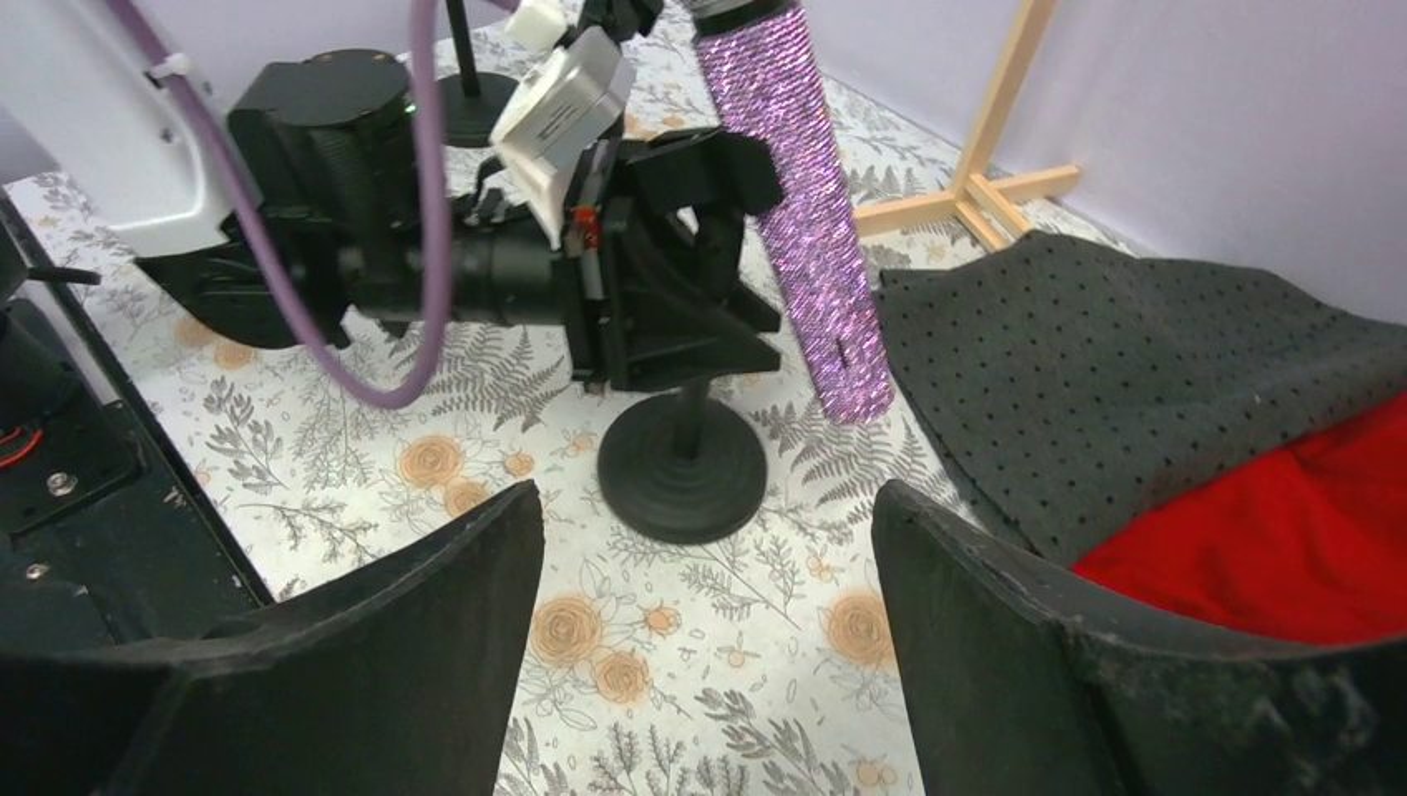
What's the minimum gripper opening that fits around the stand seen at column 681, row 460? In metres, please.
roughly 0.105 m
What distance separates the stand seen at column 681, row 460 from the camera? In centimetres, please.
roughly 44.7 cm
